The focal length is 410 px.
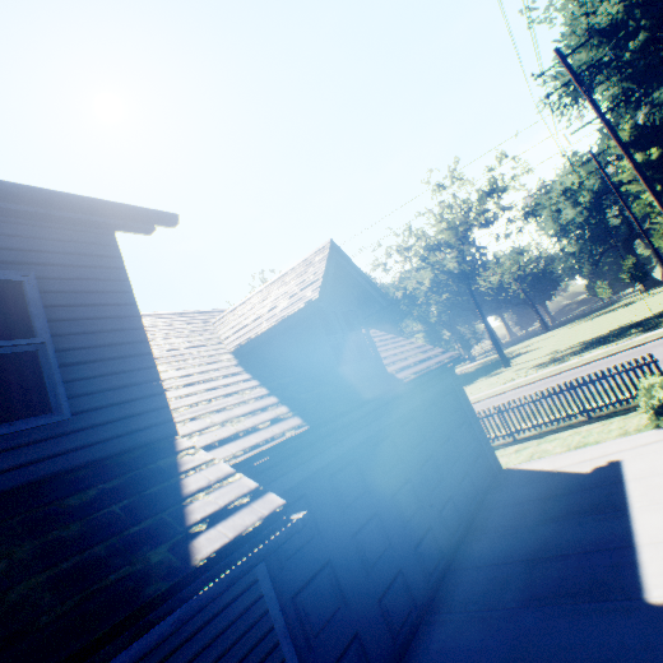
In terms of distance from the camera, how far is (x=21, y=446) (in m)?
3.53

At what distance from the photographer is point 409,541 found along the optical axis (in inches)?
294

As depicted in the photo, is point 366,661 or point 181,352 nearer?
point 366,661

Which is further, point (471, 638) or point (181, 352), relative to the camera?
point (181, 352)

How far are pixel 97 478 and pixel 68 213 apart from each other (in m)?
2.98

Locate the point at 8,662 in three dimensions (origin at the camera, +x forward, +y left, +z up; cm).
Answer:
(221, 170, -173)

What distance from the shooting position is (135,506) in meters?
3.49

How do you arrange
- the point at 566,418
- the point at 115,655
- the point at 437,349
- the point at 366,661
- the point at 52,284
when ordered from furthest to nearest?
the point at 566,418 > the point at 437,349 > the point at 366,661 > the point at 52,284 > the point at 115,655

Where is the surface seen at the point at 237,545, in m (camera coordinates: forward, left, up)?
(3.41, 0.77, -1.72)

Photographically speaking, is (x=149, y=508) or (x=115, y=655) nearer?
(x=115, y=655)

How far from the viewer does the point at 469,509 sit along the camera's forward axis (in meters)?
9.81

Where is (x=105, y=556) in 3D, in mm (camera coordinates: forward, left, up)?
(2958, 1610, -1587)

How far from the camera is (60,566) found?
281cm

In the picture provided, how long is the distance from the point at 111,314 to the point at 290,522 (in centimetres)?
304

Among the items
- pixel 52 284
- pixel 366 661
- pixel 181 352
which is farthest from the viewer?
pixel 181 352

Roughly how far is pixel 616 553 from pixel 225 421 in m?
6.14

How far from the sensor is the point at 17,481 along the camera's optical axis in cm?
342

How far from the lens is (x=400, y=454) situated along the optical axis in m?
8.47

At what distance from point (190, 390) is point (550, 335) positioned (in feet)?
227

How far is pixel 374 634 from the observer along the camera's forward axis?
5910 mm

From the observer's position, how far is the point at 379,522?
23.0 ft

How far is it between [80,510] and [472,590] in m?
6.37

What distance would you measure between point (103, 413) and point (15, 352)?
3.25ft
